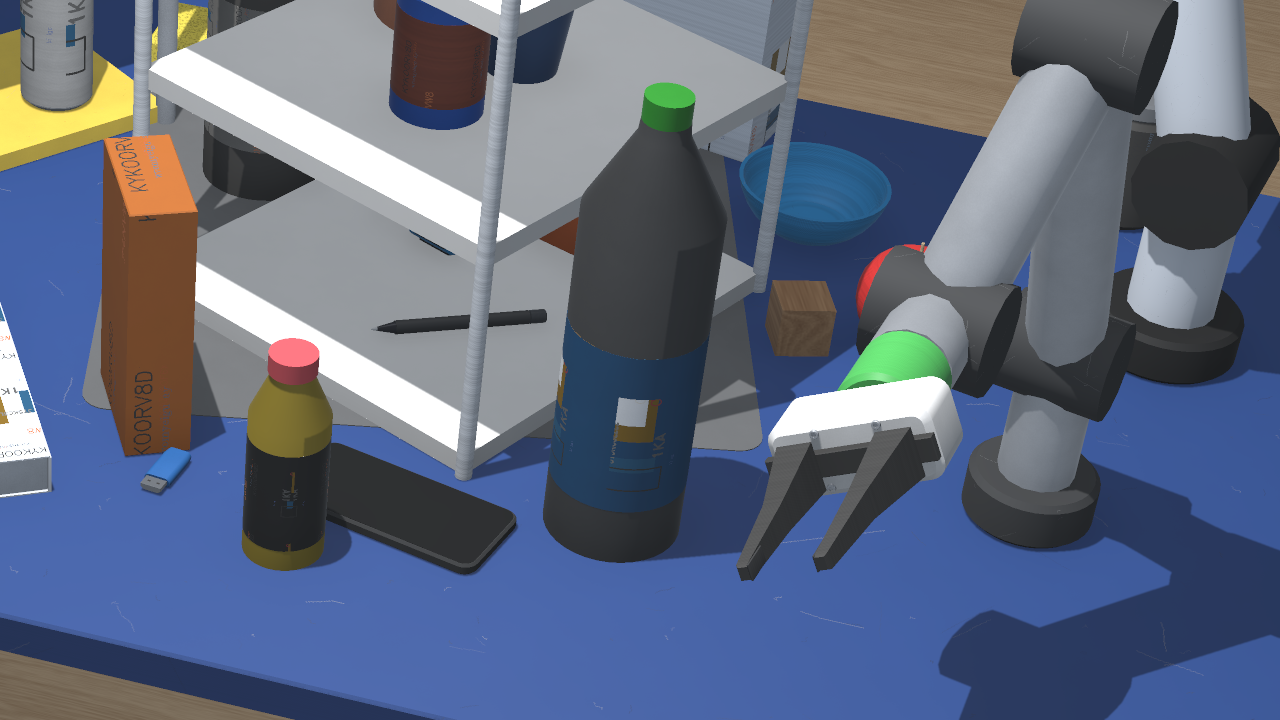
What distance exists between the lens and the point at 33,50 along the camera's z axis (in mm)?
2121

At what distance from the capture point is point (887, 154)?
227.1 centimetres

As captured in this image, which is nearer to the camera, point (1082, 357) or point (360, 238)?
point (1082, 357)

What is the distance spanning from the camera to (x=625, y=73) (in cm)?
196.7

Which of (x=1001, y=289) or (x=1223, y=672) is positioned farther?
(x=1223, y=672)

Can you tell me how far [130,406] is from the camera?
1.813m

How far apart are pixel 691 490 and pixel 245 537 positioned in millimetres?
299

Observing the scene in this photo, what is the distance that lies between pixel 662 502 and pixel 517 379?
186mm

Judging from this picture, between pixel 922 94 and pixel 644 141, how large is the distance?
2.453 meters

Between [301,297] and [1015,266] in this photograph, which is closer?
[1015,266]

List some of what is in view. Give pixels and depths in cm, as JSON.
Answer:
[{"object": "bowl", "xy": [818, 192], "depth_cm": 219.0}, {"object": "bottle", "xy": [287, 461], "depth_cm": 171.2}]

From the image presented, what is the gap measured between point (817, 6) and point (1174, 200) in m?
2.331

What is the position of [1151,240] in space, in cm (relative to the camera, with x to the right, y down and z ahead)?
(35.9, -8.4, 202.2)

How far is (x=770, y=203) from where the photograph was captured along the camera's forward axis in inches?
80.23

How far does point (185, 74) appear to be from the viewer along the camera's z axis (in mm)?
1896

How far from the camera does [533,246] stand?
6.787 ft

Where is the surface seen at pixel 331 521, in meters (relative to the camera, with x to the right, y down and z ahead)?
(-0.193, 0.101, 1.802)

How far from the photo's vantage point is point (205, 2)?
7.703ft
